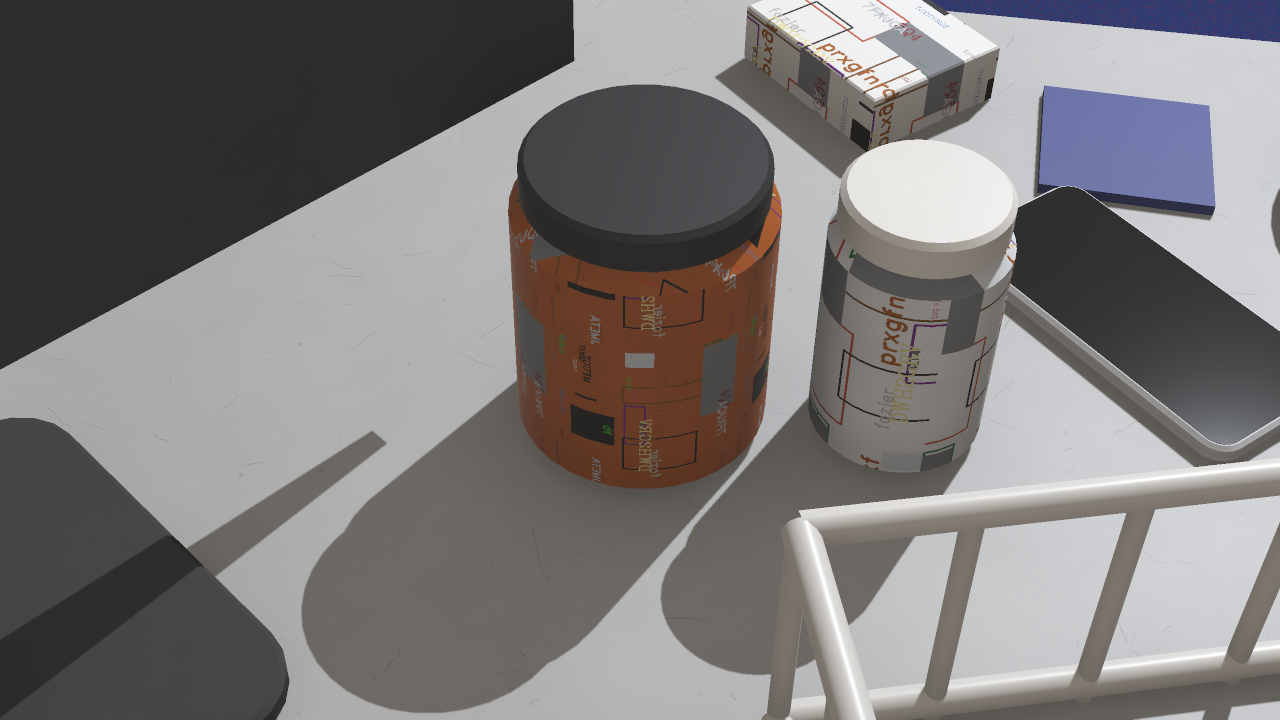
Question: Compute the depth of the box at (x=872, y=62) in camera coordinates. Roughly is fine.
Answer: around 74 centimetres

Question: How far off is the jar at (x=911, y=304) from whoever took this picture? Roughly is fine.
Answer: around 54 centimetres

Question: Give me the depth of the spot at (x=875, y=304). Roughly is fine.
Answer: around 55 centimetres

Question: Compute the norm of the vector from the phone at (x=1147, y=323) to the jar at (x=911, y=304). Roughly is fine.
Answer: around 15 centimetres

